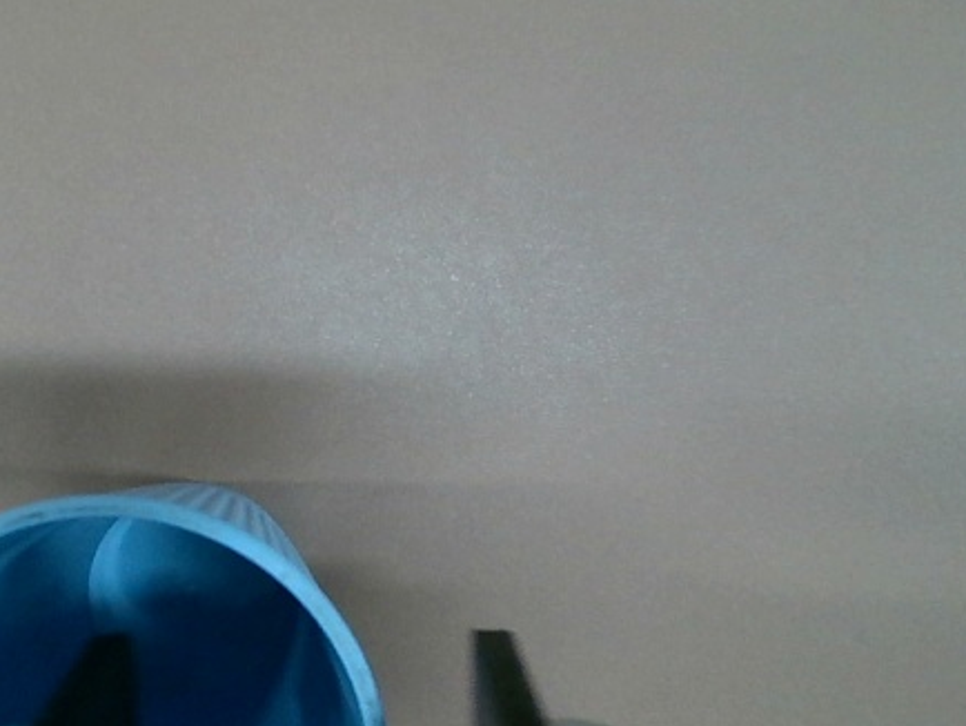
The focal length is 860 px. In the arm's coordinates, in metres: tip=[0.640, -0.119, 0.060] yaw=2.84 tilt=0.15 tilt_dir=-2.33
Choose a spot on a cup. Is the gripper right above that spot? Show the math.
Cup: pixel (245, 631)
Spot straight below the gripper: (301, 596)
Offset right in the picture ≈ -0.014 m
Offset up in the picture ≈ -0.009 m
Picture right, in the arm's axes = (cos(yaw), sin(yaw)) = (cos(2.84), sin(2.84)) = (-0.955, 0.297)
Picture up, in the arm's axes = (-sin(yaw), cos(yaw)) = (-0.297, -0.955)
Move = offset right × picture right + offset up × picture up = -0.014 × (-0.955, 0.297) + (-0.009) × (-0.297, -0.955) = (0.016, 0.004) m
Target = tip + move = (0.640, -0.119) + (0.016, 0.004) = (0.656, -0.115) m
Length of the move = √(0.016² + 0.004²) = 0.016 m
Lined up (within 0.02 m)? 0.016 < 0.02, so yes
